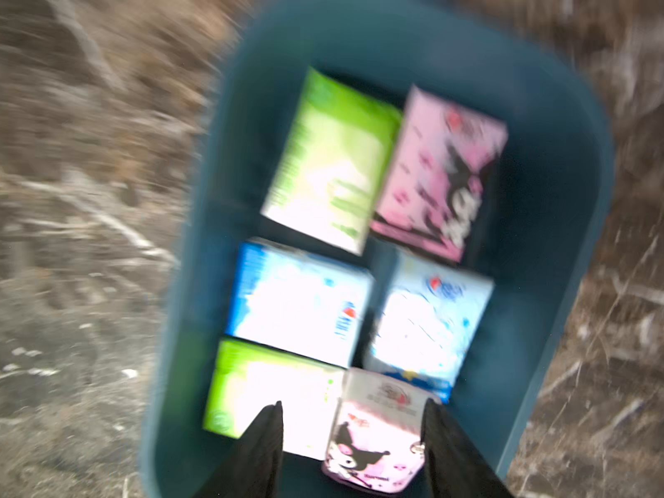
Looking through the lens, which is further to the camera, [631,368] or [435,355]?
[631,368]

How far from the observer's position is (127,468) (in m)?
0.209

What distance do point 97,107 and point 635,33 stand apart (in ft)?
1.080

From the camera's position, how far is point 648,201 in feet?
0.552

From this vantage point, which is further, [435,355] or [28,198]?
[28,198]

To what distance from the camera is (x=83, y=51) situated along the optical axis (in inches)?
7.07

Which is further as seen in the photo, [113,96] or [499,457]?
[113,96]

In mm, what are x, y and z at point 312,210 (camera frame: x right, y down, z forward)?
(-10, -19, 148)

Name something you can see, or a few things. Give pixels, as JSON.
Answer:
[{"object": "storage box", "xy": [558, 194]}]

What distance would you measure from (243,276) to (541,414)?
222 millimetres

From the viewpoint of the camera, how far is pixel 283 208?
14.9 cm

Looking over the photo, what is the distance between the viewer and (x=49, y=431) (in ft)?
0.686

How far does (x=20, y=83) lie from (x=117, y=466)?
0.800 ft

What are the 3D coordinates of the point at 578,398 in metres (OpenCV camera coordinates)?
(0.175, 0.099, 0.185)

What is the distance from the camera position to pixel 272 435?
0.082 meters

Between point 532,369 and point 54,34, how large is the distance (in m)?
0.308

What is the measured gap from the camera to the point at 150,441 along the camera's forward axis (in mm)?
134

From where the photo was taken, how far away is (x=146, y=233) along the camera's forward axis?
18.9 centimetres
